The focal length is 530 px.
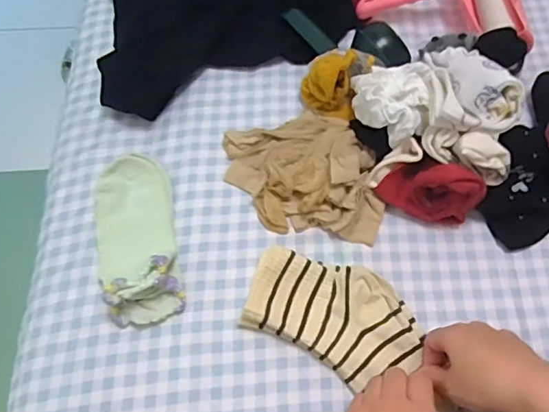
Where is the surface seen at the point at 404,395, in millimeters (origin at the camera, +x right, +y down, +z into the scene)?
(99, 143, 403)

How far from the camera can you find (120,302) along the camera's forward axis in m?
0.471

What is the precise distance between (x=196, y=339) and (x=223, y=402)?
0.059 metres

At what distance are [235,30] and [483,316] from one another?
0.412 m

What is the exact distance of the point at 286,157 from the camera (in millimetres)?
540

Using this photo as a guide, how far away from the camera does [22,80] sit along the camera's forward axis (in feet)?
5.279

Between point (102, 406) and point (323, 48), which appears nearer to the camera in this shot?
point (102, 406)

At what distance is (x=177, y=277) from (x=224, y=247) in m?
0.053

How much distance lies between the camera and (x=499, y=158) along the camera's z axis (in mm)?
465

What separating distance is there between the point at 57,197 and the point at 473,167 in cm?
41.8

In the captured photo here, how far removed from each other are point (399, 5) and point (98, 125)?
38.6 cm

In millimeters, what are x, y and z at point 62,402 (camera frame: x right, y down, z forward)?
(-180, 167, 471)

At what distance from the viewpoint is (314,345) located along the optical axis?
18.44 inches

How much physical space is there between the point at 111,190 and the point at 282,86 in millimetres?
223

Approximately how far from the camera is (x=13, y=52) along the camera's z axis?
1567 millimetres

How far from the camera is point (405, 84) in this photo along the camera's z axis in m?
0.494

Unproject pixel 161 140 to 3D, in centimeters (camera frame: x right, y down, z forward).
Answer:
(-12.3, -7.2, 58.2)

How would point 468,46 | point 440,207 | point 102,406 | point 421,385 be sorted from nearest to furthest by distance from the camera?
point 421,385 → point 102,406 → point 440,207 → point 468,46

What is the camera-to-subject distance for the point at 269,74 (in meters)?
0.617

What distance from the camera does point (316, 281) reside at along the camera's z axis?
494 millimetres

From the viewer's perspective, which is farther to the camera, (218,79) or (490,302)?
(218,79)

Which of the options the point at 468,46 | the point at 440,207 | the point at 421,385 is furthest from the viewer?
the point at 468,46

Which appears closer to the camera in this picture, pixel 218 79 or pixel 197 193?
pixel 197 193
